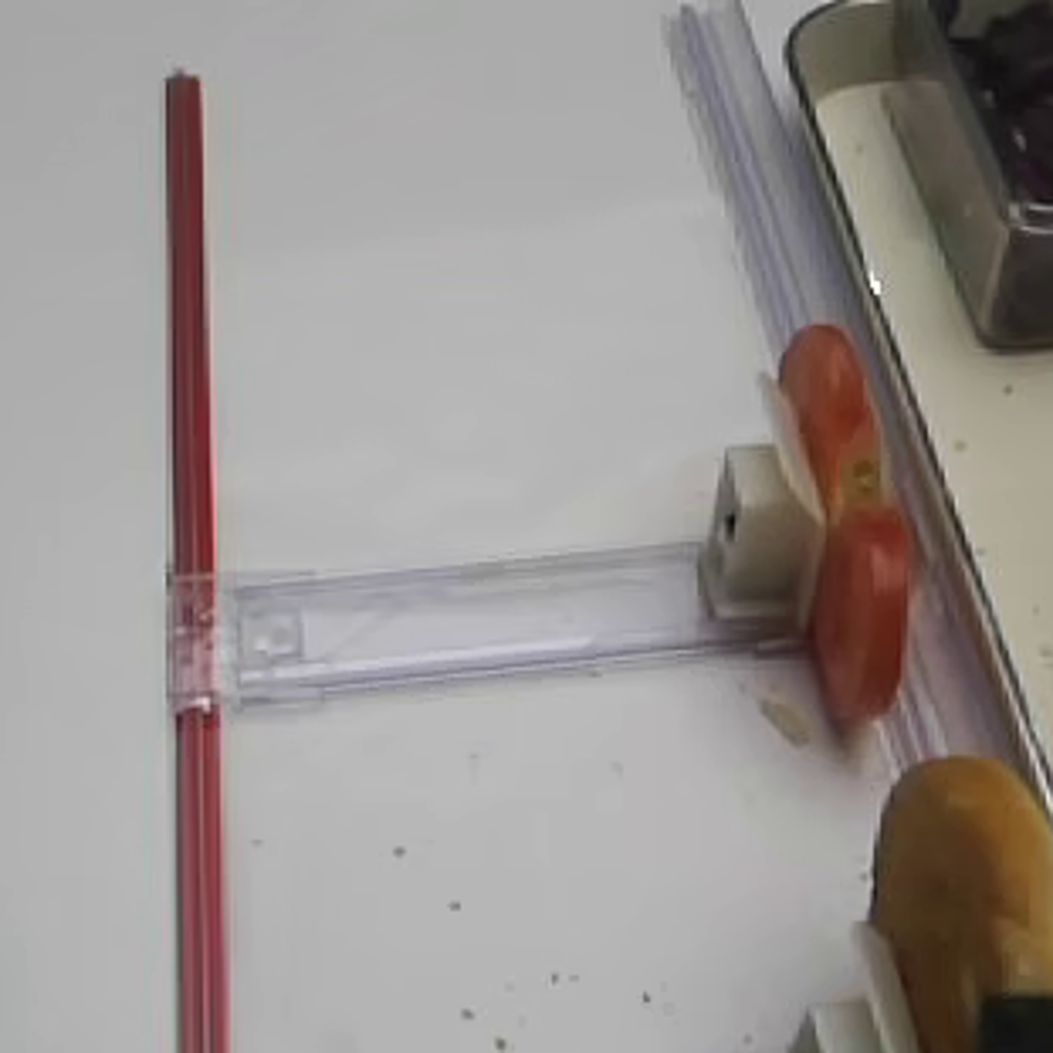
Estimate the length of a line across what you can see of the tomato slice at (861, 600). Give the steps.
Physical size ≈ 4.8 cm
Edges: (851, 727), (869, 508)
Apparent size = √((869 − 851)² + (727 − 508)²) = 220 px
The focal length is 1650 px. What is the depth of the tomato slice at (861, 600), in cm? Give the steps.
Distance from the camera = focal length × physical size / apparent size = 1650 × 4.8 / 220 = 36.0 cm
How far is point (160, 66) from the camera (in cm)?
53.5
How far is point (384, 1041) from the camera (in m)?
0.348
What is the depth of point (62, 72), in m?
0.533
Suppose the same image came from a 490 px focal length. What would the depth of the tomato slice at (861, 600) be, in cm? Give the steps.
Distance from the camera = focal length × physical size / apparent size = 490 × 4.8 / 220 = 10.7 cm
